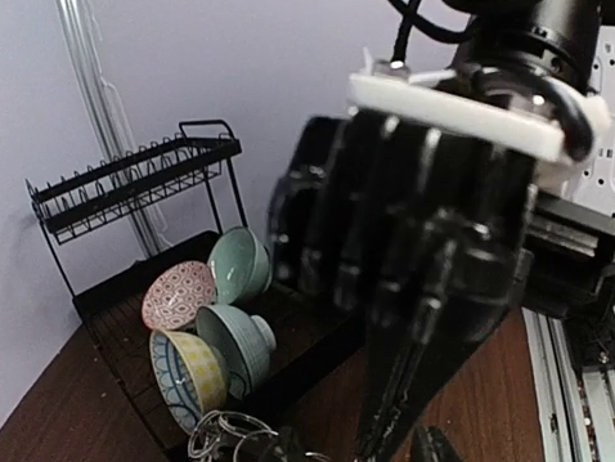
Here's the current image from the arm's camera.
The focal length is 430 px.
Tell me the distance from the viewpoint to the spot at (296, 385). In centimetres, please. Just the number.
42.2
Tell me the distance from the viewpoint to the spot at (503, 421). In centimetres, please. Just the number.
36.9
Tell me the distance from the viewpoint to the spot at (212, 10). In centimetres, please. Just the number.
61.2
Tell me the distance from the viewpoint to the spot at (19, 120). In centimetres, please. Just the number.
59.0
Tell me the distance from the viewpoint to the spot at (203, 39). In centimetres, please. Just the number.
64.2
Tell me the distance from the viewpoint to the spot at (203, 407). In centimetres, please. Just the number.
37.8
